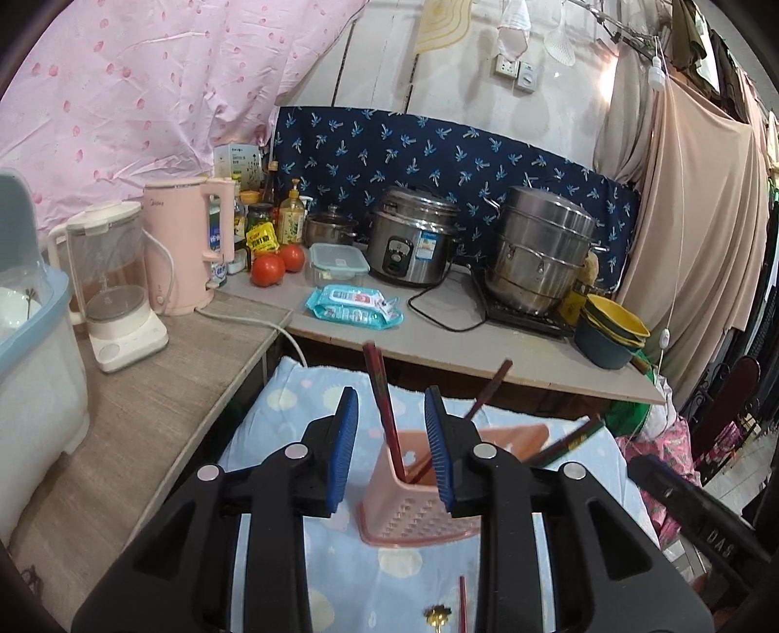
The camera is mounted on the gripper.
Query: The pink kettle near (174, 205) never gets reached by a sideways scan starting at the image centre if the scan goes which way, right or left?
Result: right
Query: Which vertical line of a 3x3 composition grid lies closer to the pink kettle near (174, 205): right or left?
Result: left
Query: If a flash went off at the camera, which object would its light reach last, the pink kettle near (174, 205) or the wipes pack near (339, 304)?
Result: the wipes pack
